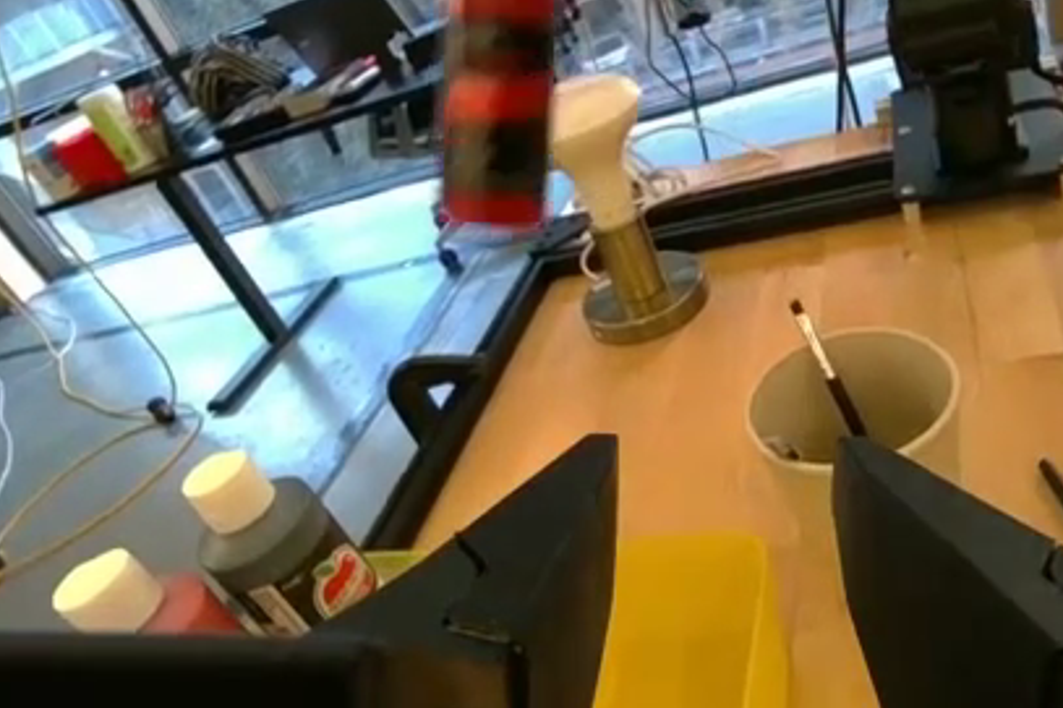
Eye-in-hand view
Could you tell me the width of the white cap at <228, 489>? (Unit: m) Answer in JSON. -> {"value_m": 0.028}
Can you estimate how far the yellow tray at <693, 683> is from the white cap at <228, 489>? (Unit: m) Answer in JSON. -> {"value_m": 0.210}
